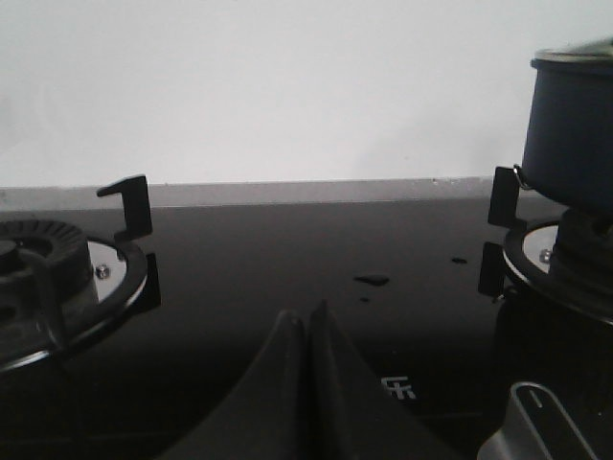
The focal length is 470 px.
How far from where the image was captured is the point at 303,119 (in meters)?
0.545

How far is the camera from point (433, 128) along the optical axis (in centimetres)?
55.8

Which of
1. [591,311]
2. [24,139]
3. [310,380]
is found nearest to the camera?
[310,380]

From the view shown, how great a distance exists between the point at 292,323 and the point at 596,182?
237 millimetres

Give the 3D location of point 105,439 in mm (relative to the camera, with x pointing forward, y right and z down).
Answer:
(208, -88, 100)

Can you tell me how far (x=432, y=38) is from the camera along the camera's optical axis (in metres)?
0.524

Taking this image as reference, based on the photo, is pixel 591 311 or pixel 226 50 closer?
pixel 591 311

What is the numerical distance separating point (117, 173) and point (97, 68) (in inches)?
4.64

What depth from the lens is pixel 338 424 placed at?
0.226ft

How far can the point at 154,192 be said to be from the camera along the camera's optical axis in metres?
0.536

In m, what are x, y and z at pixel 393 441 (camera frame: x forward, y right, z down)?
(0.065, 0.012, 0.031)

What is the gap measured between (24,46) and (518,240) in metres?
0.514

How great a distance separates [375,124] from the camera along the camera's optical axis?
1.811 feet

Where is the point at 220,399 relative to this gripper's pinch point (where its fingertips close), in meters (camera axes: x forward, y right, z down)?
(0.114, -0.041, 0.058)

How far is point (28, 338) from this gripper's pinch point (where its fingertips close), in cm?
21.0

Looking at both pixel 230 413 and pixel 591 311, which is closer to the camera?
pixel 230 413

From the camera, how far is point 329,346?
0.093 metres

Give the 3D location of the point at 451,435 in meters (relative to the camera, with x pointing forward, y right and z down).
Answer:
(0.207, 0.063, 0.097)

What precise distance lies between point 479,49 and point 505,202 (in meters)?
0.231

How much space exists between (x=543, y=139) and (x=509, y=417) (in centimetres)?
18.9

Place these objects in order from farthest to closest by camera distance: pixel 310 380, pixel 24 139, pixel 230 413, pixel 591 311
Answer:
pixel 24 139, pixel 591 311, pixel 310 380, pixel 230 413

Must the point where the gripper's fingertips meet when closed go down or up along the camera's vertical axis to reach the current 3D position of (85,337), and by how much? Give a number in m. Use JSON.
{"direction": "down", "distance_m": 0.039}

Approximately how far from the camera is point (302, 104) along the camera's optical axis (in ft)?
1.768

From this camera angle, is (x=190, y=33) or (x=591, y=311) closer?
(x=591, y=311)

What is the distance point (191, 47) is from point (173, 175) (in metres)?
0.147

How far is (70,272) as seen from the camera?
0.295 m

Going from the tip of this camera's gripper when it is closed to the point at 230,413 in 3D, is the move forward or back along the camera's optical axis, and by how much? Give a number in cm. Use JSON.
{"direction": "back", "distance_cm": 4.5}
